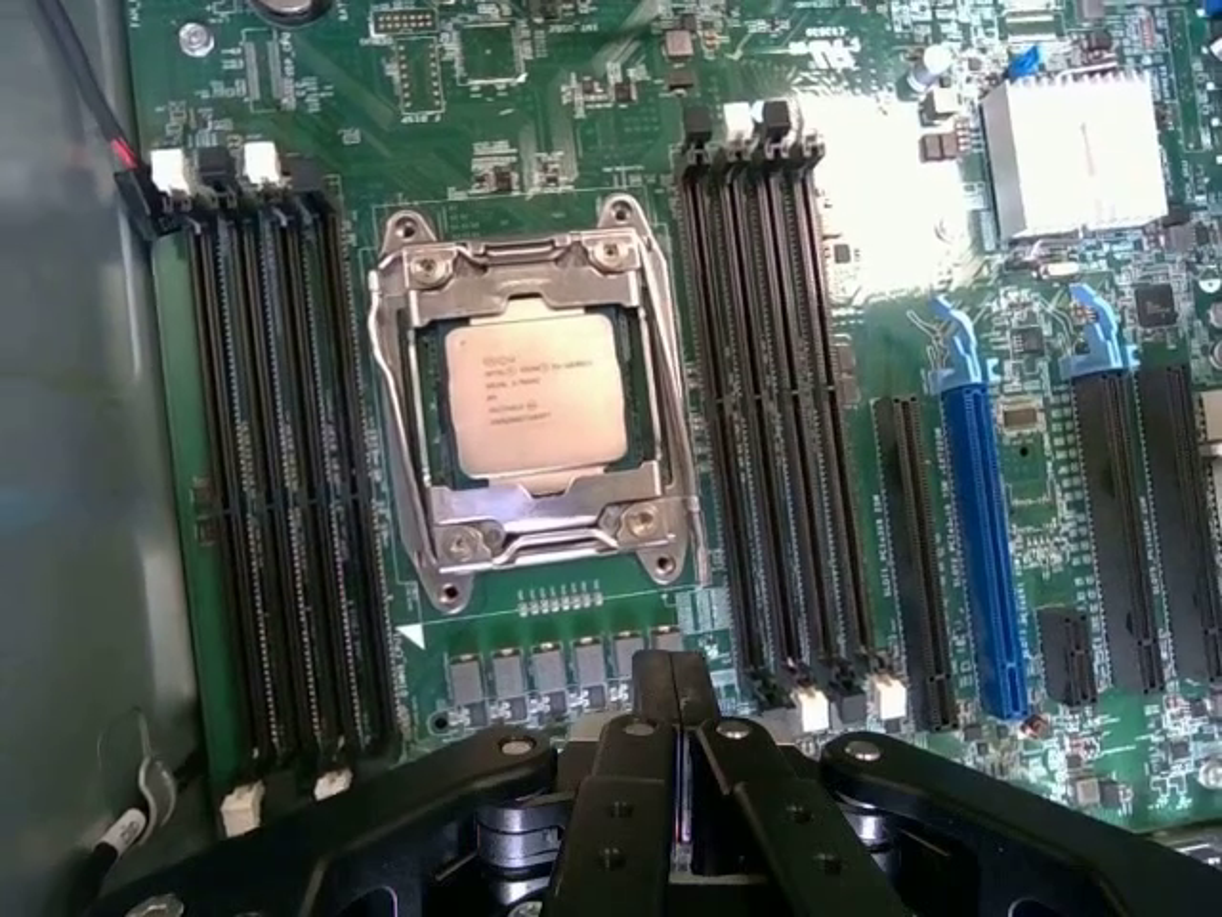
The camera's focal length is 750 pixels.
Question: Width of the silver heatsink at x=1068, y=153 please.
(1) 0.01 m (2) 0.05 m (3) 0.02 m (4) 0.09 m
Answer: 2

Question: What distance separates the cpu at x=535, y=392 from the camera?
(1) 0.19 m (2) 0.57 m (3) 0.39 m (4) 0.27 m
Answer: 1

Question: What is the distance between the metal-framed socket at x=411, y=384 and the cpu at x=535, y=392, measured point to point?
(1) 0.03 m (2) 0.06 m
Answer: 1

